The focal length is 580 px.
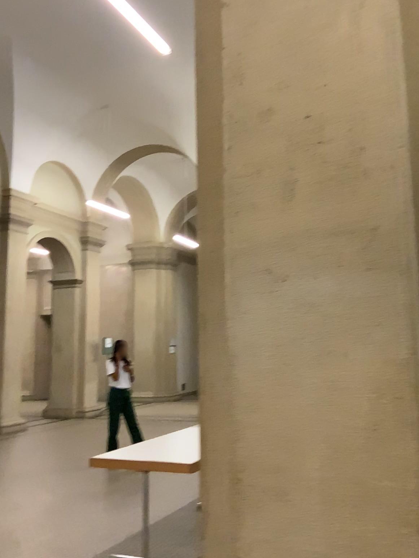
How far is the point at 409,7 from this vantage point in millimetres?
1829

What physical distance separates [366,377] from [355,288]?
25cm

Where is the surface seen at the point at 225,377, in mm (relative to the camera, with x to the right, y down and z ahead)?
(49, 305, 1797)

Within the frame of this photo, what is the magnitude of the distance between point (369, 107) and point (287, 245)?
0.47 metres

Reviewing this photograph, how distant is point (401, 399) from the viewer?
5.11ft

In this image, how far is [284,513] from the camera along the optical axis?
1.64 metres

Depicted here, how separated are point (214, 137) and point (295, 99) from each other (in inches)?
13.2

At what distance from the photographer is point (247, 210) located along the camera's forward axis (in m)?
1.78

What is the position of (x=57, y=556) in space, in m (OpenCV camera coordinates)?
(-1.09, 1.99, 4.26)

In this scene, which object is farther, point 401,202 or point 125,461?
point 125,461

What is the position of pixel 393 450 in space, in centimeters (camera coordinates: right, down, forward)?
(49, 46, 155)

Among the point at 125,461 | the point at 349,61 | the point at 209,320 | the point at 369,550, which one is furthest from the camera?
the point at 125,461

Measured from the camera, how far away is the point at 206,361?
78.2 inches

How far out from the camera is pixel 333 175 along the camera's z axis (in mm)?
1693

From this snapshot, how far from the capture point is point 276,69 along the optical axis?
1.80 m

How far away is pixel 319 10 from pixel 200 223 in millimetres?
802

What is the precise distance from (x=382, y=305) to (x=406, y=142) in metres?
0.50

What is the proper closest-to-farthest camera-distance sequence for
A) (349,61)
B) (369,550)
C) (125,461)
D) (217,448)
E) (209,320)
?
(369,550) → (349,61) → (217,448) → (209,320) → (125,461)

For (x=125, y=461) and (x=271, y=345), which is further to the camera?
(x=125, y=461)

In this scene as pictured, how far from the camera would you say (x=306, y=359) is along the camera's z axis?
1669 millimetres

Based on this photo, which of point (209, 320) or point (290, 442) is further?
point (209, 320)

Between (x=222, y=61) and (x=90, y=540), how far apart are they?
3.89 meters

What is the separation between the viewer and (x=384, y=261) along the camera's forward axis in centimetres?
161
